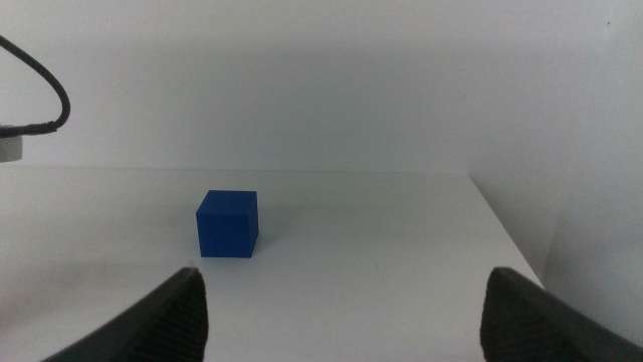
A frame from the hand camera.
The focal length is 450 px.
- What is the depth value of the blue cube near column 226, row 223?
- 43.8 cm
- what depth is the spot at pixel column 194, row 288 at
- 10.8 cm
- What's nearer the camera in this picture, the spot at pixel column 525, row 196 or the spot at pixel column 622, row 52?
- The spot at pixel column 622, row 52
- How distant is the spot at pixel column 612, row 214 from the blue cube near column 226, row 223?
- 46.4 cm
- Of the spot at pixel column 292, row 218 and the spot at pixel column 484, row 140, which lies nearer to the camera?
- The spot at pixel column 292, row 218
